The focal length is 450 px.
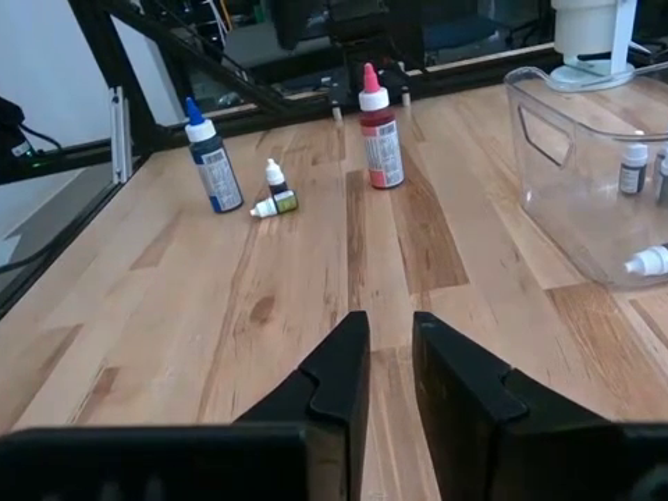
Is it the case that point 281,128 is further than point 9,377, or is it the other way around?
point 281,128

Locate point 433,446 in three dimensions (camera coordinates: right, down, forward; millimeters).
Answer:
(19, 37, 85)

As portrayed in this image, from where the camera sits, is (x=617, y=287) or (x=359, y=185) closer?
(x=617, y=287)

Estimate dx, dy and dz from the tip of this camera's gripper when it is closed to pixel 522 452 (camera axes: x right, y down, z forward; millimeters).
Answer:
(8, 4, -58)

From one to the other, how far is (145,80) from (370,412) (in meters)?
0.80

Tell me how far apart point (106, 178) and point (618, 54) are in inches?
29.20

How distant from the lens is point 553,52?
0.68 meters

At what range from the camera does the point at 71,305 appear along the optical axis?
40.6cm

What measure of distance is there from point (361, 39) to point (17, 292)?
529 mm

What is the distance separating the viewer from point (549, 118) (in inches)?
11.02

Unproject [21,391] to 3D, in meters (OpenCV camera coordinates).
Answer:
(-0.221, 0.100, 0.322)

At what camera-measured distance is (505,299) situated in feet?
0.97

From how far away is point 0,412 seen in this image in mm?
309

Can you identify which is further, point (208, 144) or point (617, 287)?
point (208, 144)

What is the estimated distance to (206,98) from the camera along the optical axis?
32.72 inches

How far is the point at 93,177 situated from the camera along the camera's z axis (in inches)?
28.85

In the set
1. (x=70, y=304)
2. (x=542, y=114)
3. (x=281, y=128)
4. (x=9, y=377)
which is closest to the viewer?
(x=542, y=114)

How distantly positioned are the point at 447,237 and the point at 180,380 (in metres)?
0.23

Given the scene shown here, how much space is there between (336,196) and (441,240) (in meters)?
0.15

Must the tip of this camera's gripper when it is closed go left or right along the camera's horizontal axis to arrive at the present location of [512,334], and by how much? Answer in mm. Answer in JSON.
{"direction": "right", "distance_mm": 95}

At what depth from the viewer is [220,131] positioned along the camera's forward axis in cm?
73.8

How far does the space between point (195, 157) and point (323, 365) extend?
0.43 meters

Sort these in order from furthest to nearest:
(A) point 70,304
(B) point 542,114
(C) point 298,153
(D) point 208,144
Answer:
(C) point 298,153
(D) point 208,144
(A) point 70,304
(B) point 542,114

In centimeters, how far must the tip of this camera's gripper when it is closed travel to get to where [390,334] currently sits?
18.8

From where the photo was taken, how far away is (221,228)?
0.47 meters

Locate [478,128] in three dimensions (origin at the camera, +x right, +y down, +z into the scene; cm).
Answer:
(17.8, -15.0, 55.0)

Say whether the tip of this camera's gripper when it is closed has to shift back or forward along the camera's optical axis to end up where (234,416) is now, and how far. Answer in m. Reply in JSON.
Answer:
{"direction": "forward", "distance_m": 0.155}
